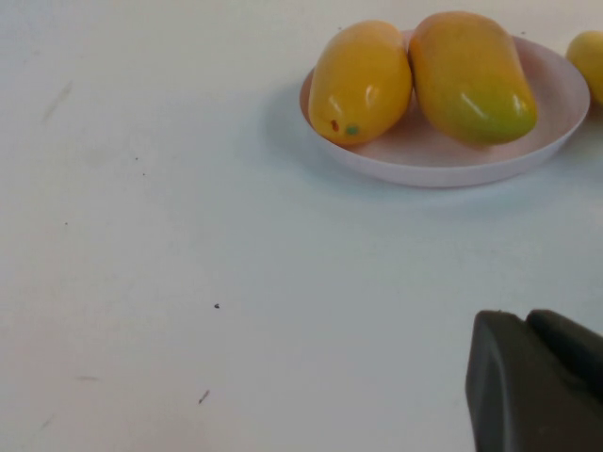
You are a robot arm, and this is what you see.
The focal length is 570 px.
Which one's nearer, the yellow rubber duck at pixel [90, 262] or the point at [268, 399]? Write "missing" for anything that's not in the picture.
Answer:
missing
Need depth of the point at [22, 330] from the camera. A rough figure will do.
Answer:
283 millimeters
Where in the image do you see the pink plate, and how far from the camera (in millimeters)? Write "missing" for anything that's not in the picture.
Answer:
[556, 104], 377 millimeters
